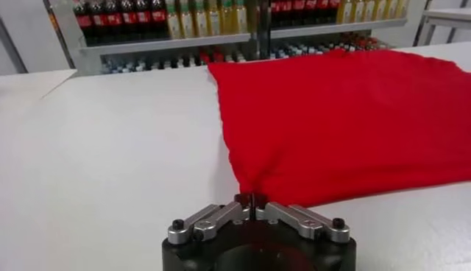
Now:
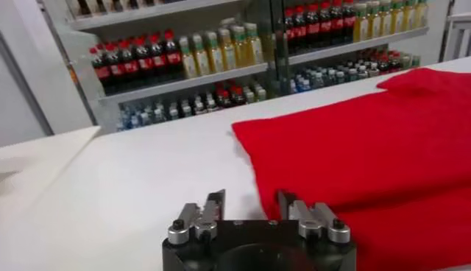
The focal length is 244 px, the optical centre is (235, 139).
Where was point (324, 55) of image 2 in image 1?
[306, 33]
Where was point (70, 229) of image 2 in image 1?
[43, 139]
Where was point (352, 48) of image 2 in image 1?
[333, 30]
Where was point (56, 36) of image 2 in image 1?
out of view
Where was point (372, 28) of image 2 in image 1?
[355, 12]
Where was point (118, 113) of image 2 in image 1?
[100, 65]
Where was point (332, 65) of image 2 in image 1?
[314, 45]
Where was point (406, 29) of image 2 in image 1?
[386, 18]
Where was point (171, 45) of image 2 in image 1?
[157, 2]
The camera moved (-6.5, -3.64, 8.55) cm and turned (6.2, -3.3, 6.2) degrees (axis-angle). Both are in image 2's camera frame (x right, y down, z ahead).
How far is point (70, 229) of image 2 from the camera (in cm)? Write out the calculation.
Same point in image 1: (43, 139)
Lens distortion: small
With the camera's turn undone = (43, 139) rotated by (-6.2, 3.3, -6.2) degrees = (65, 184)
Disparity in y = 184 − 229 = -45 px
Pixels from centre = 184 − 139 = 45 px
Depth = (focal length × move down − pixels from centre × move ahead) / disparity = (244 × (-3.64) − 45 × 8.55) / (-45) = (-888.16 − 384.75) / (-45) = -1272.91 / (-45) = 28.3 cm
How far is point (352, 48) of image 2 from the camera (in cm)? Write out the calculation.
Same point in image 1: (333, 30)
Lens distortion: small
With the camera's turn undone = (333, 30) rotated by (-6.2, 3.3, -6.2) degrees = (334, 48)
Disparity in x = 334 − 352 = -18 px
Pixels from centre = 334 − 235 = 99 px
Depth = (focal length × move right − pixels from centre × move ahead) / disparity = (244 × (-6.5) − 99 × 8.55) / (-18) = (-1586 − 846.45) / (-18) = -2432.45 / (-18) = 135.1 cm
